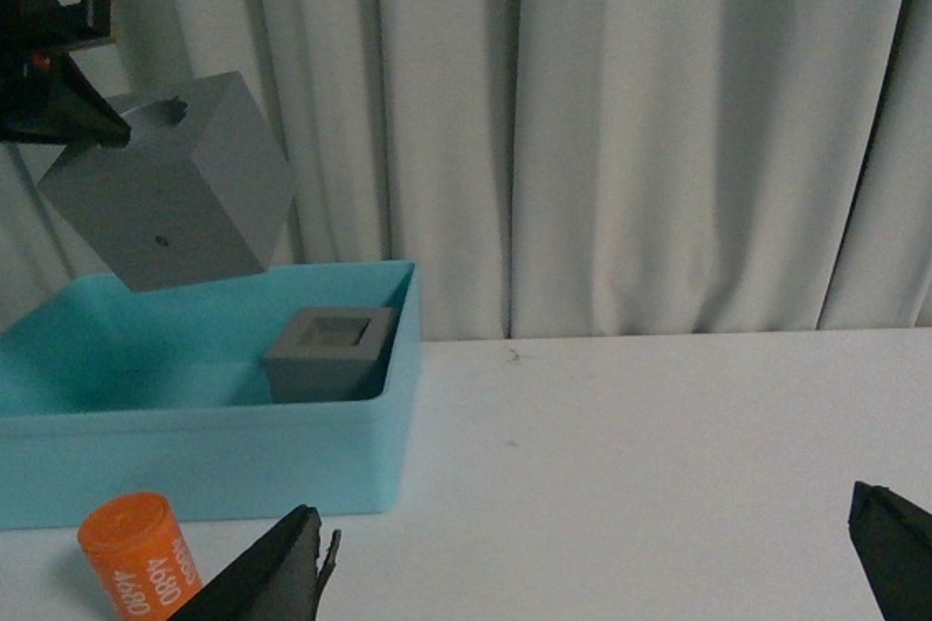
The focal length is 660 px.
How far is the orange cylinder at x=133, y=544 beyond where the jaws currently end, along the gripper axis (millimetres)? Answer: 175 millimetres
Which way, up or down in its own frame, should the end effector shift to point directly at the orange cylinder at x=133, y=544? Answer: down
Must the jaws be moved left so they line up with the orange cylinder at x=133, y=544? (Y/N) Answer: Y
